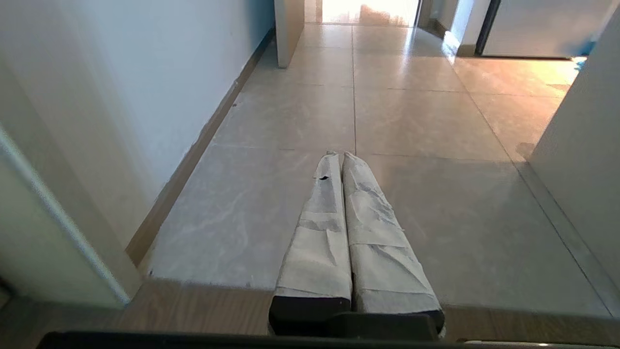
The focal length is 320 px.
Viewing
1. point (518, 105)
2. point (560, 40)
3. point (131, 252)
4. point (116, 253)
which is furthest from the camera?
point (560, 40)

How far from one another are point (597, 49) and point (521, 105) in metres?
0.71

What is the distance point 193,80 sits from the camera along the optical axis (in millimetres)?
1139

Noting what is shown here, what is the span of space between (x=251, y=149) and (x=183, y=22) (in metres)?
0.49

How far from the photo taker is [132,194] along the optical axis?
32.93 inches

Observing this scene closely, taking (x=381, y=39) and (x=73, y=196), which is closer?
(x=73, y=196)

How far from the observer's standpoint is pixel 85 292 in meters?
0.75

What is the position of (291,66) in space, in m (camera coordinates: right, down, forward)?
(-0.109, -0.700, 1.918)

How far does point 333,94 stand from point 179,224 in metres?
1.04

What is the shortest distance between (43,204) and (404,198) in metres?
0.94

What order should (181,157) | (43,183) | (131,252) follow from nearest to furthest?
1. (43,183)
2. (131,252)
3. (181,157)

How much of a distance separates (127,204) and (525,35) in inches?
93.94

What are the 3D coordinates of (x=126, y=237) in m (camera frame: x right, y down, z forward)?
(-0.481, 0.148, 0.827)

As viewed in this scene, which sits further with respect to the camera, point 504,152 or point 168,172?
point 504,152

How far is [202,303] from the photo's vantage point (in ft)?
2.54

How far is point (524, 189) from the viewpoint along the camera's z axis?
1.10 metres

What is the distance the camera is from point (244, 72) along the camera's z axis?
5.615 ft

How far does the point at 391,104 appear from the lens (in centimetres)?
156.2

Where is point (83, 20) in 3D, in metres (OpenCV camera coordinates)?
(-0.458, -0.327, 0.633)

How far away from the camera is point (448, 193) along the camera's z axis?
1.08 m

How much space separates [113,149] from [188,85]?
1.428ft

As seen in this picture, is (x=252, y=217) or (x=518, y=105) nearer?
(x=252, y=217)

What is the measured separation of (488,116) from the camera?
1.48m
